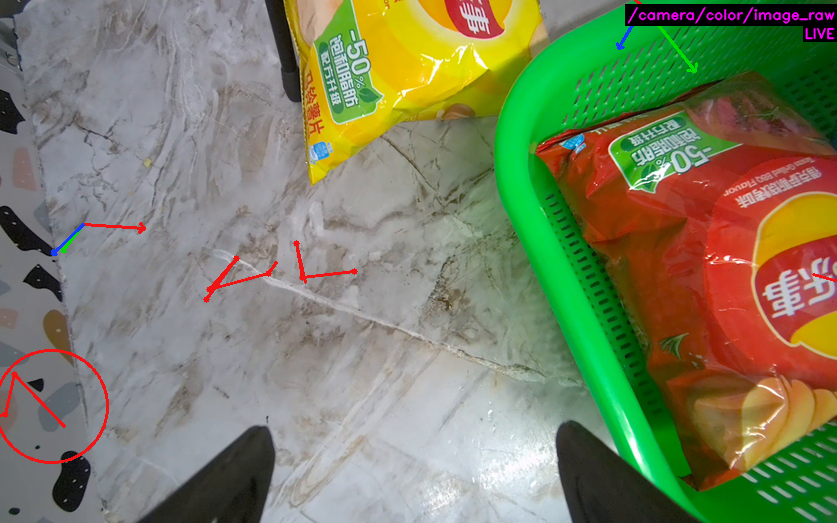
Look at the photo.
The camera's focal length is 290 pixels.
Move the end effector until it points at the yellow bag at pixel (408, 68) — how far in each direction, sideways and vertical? 0.3 centimeters to the left / 11.2 centimeters up.
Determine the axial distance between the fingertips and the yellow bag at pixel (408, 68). 15.4 centimeters.
